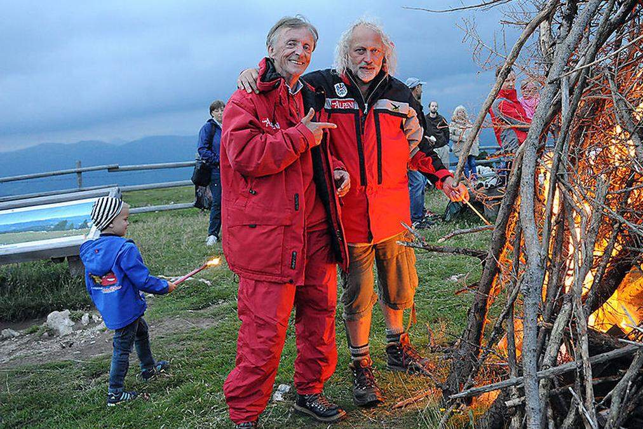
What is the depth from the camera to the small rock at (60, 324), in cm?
623.8
